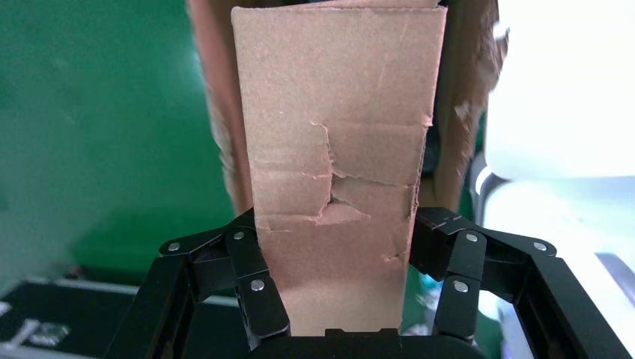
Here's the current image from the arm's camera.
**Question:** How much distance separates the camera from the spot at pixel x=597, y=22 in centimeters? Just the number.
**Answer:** 41.7

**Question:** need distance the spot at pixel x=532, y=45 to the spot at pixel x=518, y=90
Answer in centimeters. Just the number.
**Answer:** 6.1

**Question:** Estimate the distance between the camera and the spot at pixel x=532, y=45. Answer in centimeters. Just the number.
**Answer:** 44.5

